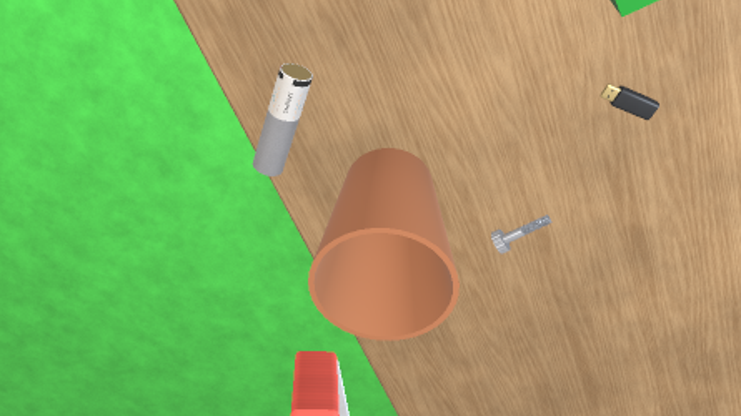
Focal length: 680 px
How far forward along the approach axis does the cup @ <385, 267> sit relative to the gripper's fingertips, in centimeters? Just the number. 27.5
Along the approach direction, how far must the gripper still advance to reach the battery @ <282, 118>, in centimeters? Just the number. 27.7
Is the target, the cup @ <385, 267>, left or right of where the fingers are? right
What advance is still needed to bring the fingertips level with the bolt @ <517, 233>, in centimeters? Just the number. 29.6
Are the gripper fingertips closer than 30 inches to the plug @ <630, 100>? Yep.
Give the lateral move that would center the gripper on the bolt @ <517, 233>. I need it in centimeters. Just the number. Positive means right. +14.6
